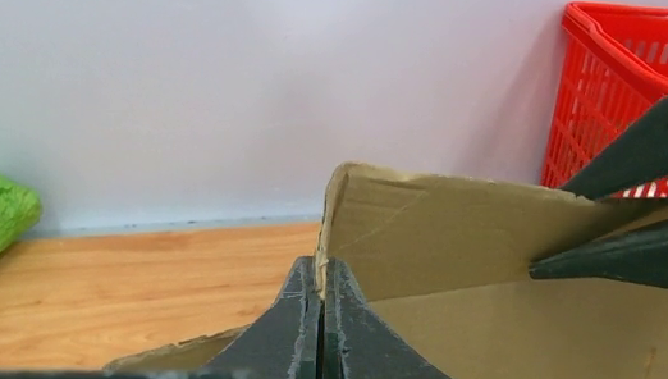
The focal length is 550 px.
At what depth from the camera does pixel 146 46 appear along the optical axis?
1.713ft

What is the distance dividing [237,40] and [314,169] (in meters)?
0.17

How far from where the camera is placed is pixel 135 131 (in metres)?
0.56

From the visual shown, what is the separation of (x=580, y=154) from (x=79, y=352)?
522mm

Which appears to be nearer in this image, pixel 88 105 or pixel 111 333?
pixel 111 333

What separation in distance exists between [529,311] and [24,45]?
1.585ft

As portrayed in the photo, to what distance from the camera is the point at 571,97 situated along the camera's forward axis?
0.61 meters

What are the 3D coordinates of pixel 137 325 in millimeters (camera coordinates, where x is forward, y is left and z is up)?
(482, 174, -121)

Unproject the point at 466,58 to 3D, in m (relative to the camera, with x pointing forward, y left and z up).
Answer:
(0.610, -0.144, 0.143)

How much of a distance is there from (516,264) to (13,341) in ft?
1.41

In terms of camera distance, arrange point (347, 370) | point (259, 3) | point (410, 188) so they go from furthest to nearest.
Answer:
1. point (259, 3)
2. point (410, 188)
3. point (347, 370)

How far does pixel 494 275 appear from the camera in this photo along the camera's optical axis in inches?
8.37

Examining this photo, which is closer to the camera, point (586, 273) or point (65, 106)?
point (586, 273)

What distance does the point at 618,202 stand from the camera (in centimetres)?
20.9

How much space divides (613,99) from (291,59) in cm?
30.9

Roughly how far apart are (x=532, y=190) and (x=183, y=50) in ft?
1.39

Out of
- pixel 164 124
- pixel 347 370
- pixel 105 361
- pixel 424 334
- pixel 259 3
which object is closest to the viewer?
pixel 347 370

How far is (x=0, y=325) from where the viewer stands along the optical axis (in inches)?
18.39

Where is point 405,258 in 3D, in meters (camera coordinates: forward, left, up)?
(0.186, -0.024, -0.023)

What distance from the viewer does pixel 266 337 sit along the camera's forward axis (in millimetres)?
92

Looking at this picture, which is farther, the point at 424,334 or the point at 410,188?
the point at 424,334

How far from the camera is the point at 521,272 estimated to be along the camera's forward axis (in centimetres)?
21.9

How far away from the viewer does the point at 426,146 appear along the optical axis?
661mm
